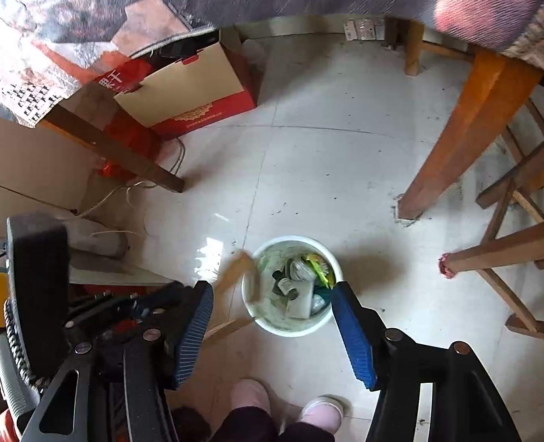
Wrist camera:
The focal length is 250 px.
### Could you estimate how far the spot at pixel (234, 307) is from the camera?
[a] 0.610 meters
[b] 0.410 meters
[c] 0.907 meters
[a] 0.610 meters

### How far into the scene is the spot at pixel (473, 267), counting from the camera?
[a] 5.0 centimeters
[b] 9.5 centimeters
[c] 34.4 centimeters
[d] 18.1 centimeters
[c] 34.4 centimeters

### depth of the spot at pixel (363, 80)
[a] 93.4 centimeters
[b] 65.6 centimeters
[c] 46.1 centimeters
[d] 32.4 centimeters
[b] 65.6 centimeters

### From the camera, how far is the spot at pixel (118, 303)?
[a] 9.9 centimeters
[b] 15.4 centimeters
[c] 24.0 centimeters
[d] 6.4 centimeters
[b] 15.4 centimeters

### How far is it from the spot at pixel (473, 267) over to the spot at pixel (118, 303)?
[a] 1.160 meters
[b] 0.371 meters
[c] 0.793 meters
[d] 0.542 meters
[d] 0.542 meters

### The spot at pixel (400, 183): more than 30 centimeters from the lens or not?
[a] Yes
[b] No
[a] Yes

